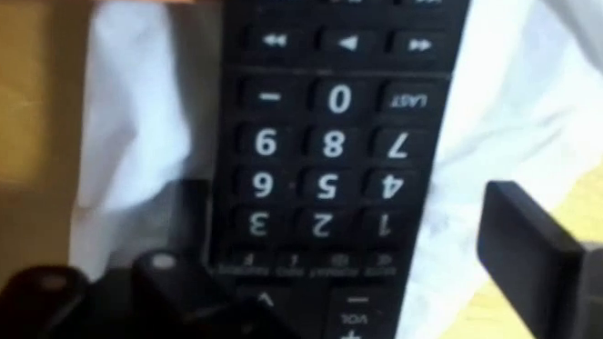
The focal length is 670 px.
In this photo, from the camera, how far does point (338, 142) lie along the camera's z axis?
148 mm

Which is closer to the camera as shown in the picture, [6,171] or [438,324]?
[6,171]

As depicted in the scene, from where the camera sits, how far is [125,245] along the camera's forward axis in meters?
0.162

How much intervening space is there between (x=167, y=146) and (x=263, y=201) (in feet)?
0.083

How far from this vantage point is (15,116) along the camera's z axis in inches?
6.22

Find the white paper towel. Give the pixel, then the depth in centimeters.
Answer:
(539, 91), 18.1 centimeters

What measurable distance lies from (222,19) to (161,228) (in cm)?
5.8

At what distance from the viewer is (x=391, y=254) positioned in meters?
0.164

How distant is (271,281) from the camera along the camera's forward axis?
0.162 m

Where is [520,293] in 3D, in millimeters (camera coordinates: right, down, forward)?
(44, 25, 146)

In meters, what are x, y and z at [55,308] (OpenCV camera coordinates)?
(-0.038, 0.022, 0.101)

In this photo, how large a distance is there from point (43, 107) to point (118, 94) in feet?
0.093

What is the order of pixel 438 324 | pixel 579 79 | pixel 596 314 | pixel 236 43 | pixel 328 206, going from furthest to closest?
pixel 438 324 → pixel 579 79 → pixel 328 206 → pixel 236 43 → pixel 596 314

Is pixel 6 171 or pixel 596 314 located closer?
pixel 596 314

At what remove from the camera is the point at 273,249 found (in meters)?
0.158

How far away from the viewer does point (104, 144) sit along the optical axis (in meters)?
0.149

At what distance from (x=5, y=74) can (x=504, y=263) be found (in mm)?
122

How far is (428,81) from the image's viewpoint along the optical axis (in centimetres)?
14.4
